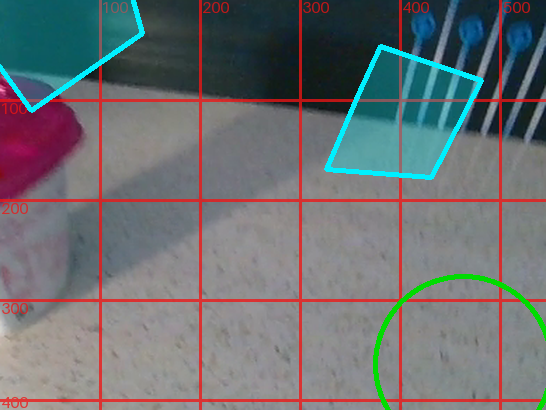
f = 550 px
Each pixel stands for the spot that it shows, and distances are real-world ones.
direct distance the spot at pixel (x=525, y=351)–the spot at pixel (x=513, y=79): 10.0 inches
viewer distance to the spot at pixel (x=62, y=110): 9.7 inches
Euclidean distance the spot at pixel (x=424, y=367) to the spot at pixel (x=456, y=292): 2.6 inches
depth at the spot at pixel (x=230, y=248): 13.6 inches
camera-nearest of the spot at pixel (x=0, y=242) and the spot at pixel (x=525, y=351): The spot at pixel (x=0, y=242)
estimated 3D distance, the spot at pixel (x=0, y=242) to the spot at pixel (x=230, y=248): 5.8 inches
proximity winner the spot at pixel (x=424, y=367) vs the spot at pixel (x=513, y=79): The spot at pixel (x=424, y=367)
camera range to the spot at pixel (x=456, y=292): 13.1 inches
